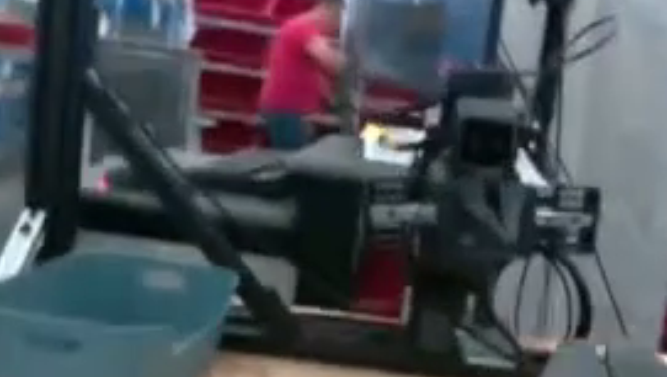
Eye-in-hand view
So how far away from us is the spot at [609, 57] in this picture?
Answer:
231.1 centimeters.
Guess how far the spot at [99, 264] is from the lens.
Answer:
77.4 centimeters.
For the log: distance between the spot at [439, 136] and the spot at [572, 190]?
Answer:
12.3 centimeters.
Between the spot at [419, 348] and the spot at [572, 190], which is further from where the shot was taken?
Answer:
The spot at [419, 348].
